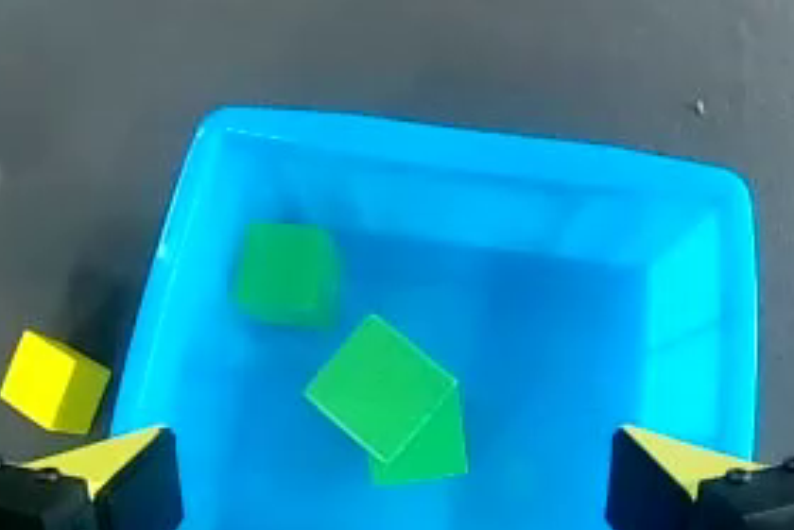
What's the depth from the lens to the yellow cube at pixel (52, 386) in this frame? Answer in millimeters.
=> Roughly 188mm.
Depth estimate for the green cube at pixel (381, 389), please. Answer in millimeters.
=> Depth: 149mm.
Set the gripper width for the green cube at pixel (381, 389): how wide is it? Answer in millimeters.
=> It's about 28mm across.
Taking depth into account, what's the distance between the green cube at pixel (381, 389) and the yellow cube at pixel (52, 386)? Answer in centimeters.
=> Approximately 13.4cm.
